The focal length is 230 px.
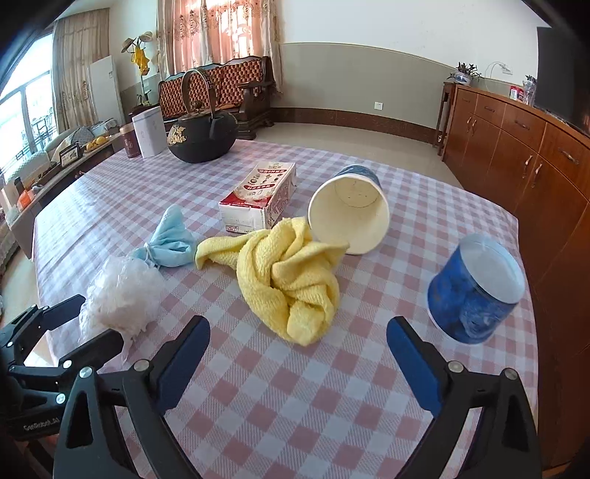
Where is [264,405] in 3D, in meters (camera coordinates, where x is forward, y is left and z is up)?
(0.116, 0.020, -0.093)

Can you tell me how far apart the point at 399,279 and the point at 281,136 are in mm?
2027

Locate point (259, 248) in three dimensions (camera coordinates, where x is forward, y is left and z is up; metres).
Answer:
(0.148, 0.025, 0.004)

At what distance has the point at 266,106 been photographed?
6.611 feet

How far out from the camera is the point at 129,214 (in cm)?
27.7

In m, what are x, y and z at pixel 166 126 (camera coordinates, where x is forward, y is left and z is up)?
(1.848, 1.413, 1.381)

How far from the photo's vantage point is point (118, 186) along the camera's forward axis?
0.359 m

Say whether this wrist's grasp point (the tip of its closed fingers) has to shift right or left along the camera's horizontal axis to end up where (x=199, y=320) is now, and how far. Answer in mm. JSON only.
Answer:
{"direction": "left", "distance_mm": 49}

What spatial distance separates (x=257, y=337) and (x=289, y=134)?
7.071ft

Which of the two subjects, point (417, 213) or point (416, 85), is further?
point (416, 85)

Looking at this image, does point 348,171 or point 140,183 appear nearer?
point 348,171

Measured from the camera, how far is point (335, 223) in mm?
202

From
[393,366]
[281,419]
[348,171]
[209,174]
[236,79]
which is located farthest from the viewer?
[236,79]

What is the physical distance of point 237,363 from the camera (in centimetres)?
13.7

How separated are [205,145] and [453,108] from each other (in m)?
2.046

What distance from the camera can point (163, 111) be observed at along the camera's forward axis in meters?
2.143

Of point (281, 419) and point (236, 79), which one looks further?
point (236, 79)

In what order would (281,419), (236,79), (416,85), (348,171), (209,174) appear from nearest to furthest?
(281,419) < (348,171) < (209,174) < (416,85) < (236,79)

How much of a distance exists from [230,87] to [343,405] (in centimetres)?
270.3

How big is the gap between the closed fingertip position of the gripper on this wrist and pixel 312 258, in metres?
0.036

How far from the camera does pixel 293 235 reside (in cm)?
14.6

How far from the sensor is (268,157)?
384mm

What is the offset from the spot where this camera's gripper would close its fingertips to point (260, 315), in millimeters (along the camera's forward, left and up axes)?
(12, 25, -3)

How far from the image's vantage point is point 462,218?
246 millimetres

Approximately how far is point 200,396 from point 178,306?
80mm

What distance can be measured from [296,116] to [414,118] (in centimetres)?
130.5

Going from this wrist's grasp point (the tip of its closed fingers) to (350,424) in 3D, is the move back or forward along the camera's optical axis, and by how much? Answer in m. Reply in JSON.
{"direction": "back", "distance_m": 0.024}
